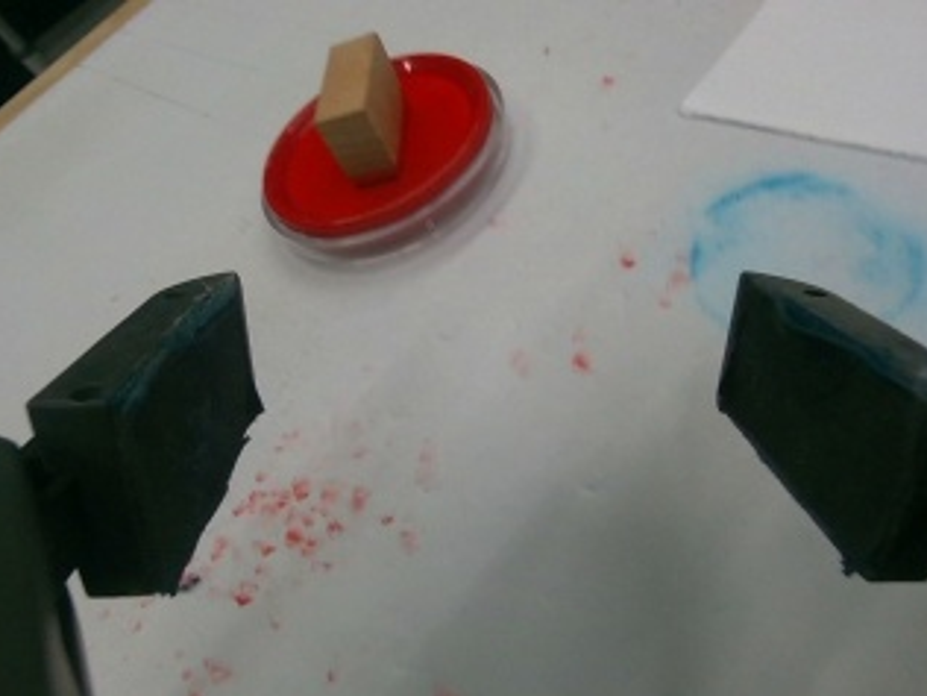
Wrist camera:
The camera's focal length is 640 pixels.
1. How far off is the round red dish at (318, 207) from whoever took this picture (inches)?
7.3 in
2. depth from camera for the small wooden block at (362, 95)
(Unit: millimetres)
163 mm
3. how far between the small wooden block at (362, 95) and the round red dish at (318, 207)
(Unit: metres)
0.036 m
